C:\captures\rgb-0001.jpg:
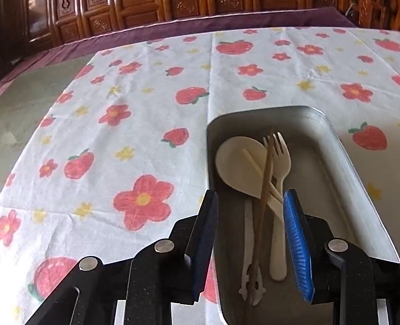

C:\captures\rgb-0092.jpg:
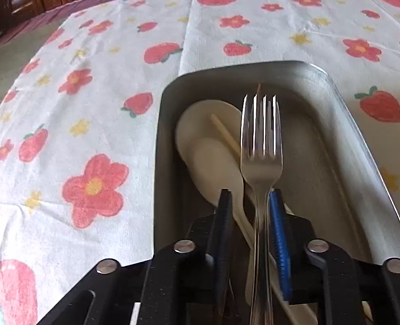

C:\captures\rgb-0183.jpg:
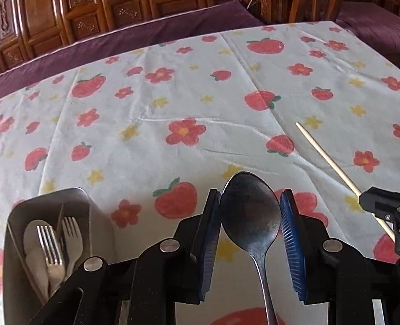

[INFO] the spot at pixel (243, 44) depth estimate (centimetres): 49.8
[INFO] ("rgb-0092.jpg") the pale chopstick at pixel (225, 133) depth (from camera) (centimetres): 18.2
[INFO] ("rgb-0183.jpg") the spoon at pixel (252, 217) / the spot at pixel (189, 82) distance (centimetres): 35.7
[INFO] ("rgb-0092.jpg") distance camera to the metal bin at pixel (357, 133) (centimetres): 12.9
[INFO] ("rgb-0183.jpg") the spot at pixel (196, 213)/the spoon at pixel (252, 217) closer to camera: spoon at pixel (252, 217)
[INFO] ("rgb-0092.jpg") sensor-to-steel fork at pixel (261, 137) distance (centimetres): 15.6
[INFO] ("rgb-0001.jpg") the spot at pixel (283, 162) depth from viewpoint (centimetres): 24.8
